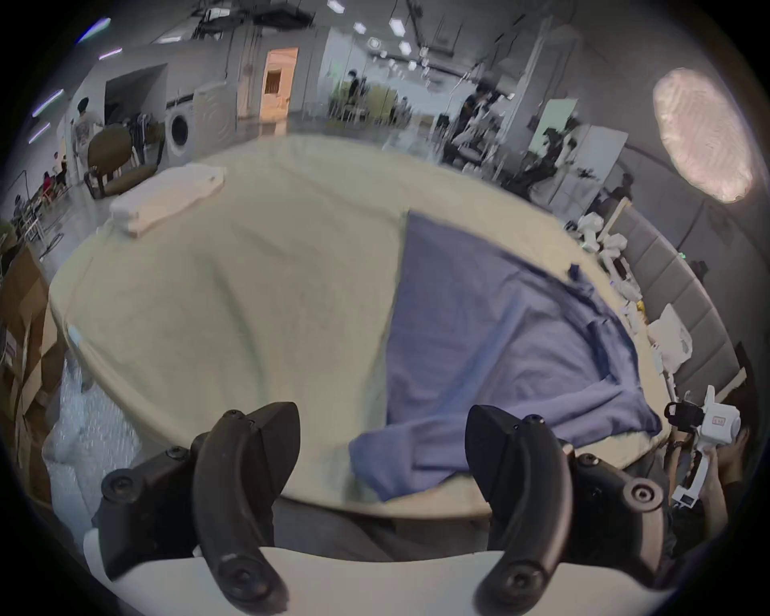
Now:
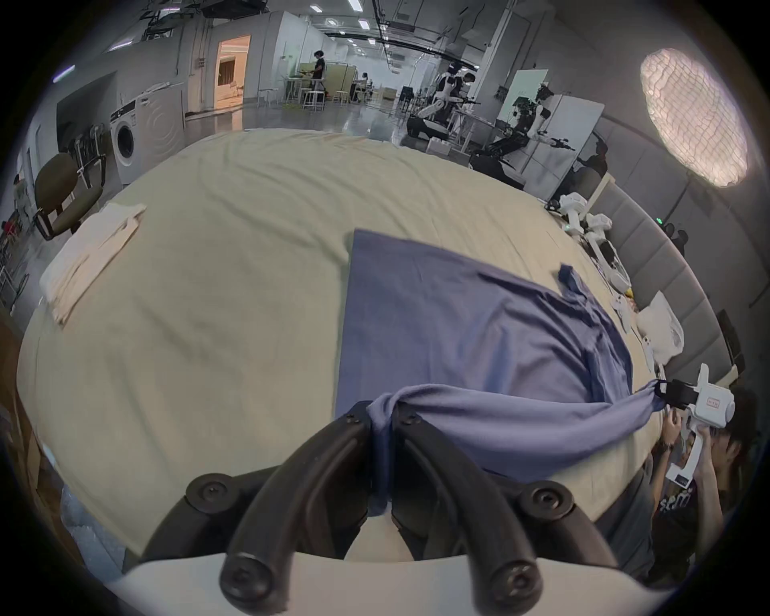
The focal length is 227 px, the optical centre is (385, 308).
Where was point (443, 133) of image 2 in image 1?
[477, 160]
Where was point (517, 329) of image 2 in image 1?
[530, 293]
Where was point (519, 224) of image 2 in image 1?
[538, 233]
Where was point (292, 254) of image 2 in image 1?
[363, 215]
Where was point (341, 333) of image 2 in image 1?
[402, 262]
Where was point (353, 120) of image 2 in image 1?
[391, 142]
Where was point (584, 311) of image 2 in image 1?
[590, 298]
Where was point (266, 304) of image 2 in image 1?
[346, 238]
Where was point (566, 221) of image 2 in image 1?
[583, 240]
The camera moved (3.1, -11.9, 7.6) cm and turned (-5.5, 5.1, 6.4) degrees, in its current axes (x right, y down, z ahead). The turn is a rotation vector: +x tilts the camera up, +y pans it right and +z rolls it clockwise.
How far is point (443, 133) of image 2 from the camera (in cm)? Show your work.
Same point in image 1: (477, 160)
Lens distortion: too large to triangulate
Estimated depth ≈ 280.1 cm
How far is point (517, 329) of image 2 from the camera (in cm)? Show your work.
Same point in image 1: (530, 293)
Lens distortion: too large to triangulate
Estimated depth ≈ 29.6 cm
